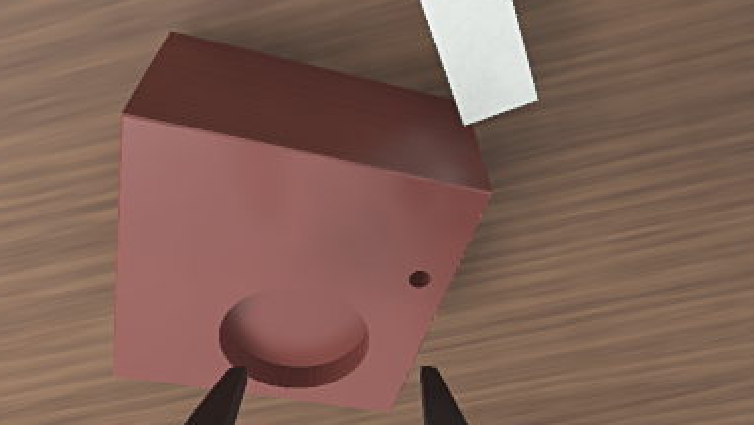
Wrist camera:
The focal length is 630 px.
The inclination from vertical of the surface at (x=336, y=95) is 0 deg.
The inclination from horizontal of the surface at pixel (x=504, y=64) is 0 deg.
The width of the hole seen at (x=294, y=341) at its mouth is 4.0 cm.
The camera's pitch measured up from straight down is 37 deg.
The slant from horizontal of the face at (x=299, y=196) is 0 deg.
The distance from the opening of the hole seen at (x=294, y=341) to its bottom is 0.8 cm.
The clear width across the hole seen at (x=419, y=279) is 0.6 cm.
